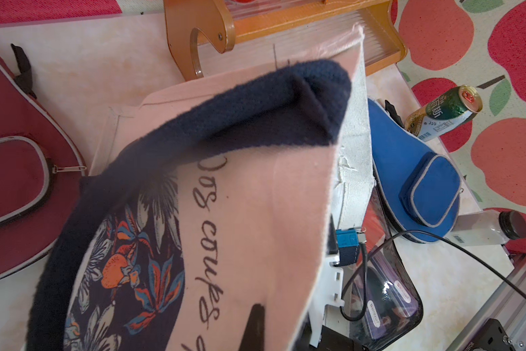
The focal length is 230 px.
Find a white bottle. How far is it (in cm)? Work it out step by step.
Pixel: (483, 228)
Opposite edges: (485, 210), (487, 245)
Apparent span = √((487 − 485)² + (245 − 210)²) = 35 px
Physical span ≈ 5.7 cm
Depth = focal length × physical span / apparent span = 230 × 5.7 / 35 = 37.5 cm
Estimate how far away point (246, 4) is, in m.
0.24
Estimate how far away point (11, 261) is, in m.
0.23
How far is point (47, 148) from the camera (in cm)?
26.6
